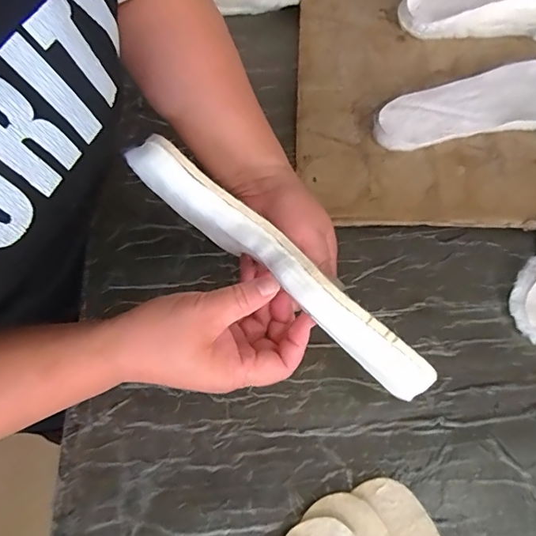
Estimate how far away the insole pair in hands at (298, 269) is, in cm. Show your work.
Edge pixels: (138, 147), (427, 390)
Physical size: about 28.1 cm
Apparent size = sqrt((427 - 138)^2 + (390 - 147)^2) = 378 px
Focal length: about 460 px
Distance = focal length * physical size / apparent size = 460 * 28.1 / 378 = 34.2 cm
